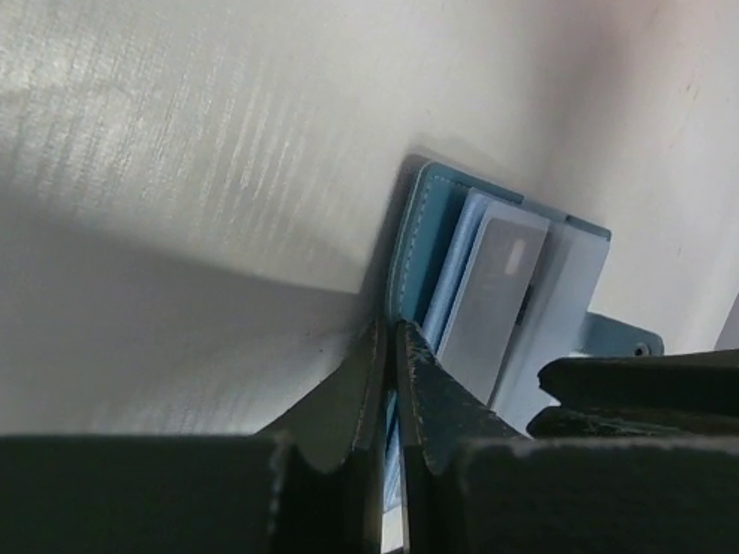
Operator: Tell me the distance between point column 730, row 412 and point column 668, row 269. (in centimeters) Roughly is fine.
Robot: 23 cm
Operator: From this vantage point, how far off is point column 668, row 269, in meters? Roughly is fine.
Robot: 0.38 m
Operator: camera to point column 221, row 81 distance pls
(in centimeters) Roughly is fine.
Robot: 10 cm
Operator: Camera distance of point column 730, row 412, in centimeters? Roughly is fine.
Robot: 18 cm
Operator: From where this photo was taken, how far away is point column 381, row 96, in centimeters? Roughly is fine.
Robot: 13 cm
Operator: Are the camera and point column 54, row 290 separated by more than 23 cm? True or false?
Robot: false
